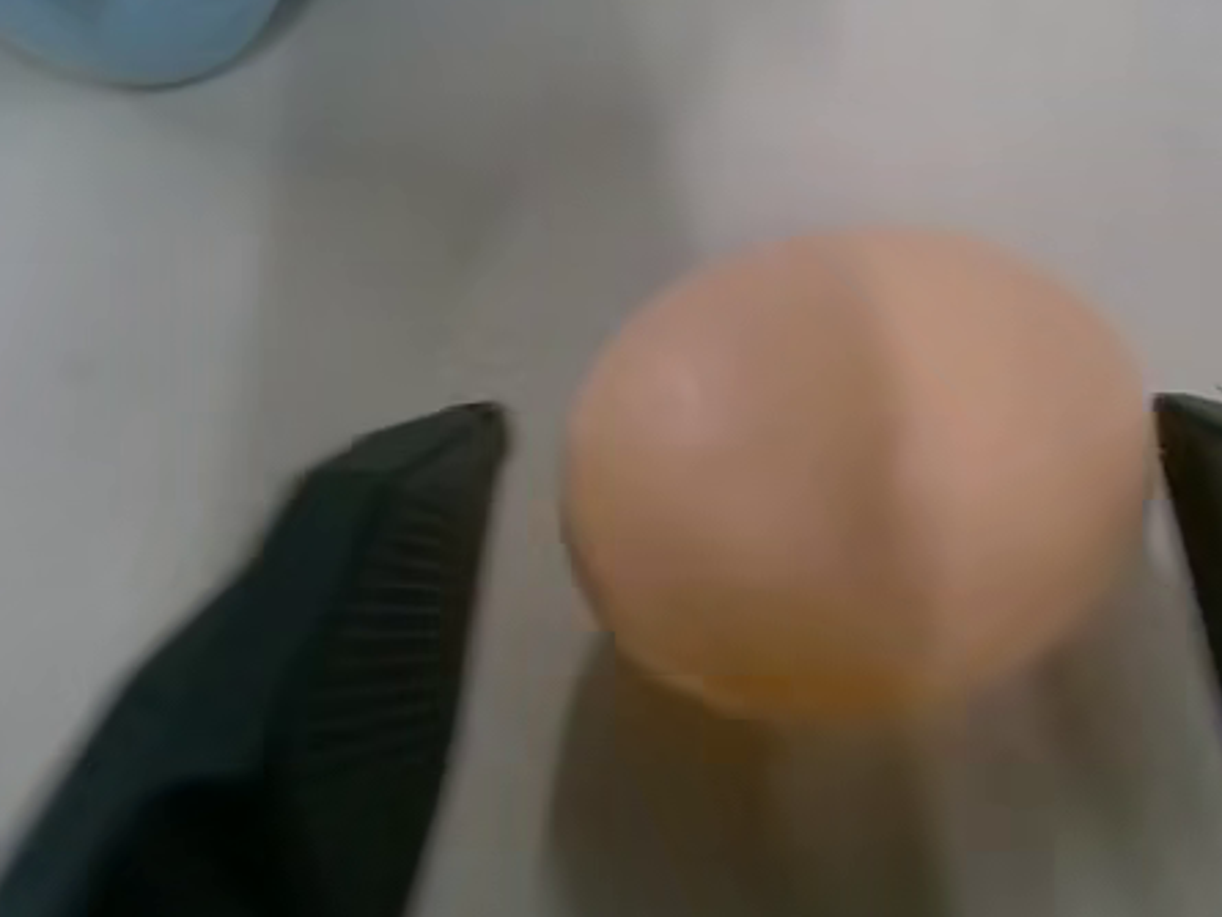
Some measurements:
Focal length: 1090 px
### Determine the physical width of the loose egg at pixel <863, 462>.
I'd put it at 5.0 cm.

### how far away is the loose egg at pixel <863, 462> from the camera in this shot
Estimated at 8.5 cm.

